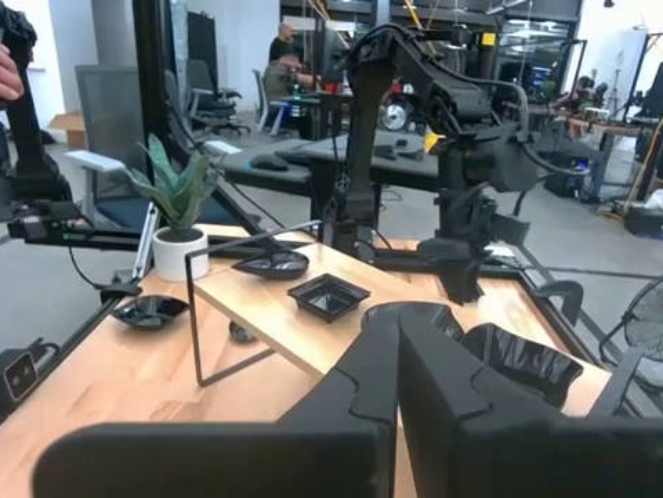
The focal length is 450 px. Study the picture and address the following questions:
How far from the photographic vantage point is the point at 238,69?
5.67 metres

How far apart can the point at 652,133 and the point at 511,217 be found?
3.81 metres

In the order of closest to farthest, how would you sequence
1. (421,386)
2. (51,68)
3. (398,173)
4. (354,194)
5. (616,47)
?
1. (421,386)
2. (354,194)
3. (398,173)
4. (51,68)
5. (616,47)

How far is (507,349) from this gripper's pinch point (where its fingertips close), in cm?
28.7

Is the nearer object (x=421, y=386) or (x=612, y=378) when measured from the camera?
(x=421, y=386)

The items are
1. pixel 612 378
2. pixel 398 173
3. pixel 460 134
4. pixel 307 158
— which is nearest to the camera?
pixel 612 378

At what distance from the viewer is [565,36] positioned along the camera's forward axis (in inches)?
179.57

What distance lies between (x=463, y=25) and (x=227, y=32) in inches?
195.05

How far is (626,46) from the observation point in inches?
168.12

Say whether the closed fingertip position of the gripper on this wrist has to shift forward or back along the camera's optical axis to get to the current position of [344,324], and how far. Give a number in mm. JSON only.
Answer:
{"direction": "forward", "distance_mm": 320}

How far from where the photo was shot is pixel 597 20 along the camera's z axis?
14.431 feet

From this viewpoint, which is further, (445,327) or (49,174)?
(49,174)

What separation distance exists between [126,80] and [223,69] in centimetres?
415.2

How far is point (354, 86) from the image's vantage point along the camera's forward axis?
74.4cm

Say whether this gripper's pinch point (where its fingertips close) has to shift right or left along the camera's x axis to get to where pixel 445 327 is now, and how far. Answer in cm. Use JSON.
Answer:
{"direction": "right", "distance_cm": 8.6}

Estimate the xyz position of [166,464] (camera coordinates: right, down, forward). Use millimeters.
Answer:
(-13, 17, 36)

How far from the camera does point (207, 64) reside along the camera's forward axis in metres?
5.63

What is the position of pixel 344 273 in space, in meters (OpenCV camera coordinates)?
(0.017, 0.029, 0.543)

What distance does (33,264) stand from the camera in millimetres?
2621

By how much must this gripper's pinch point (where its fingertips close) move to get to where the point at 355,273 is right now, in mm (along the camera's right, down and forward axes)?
(14, 10, 436)

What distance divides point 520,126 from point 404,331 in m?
0.47

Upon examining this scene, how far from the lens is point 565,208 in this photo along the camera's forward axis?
168.65 inches

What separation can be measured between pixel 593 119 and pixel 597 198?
2.595 feet

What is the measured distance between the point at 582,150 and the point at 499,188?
15.497 feet

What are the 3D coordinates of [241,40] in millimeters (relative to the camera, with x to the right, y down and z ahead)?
(-1094, -2540, 5542)

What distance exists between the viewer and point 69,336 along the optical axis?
2.100ft

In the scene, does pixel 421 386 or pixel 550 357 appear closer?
pixel 421 386
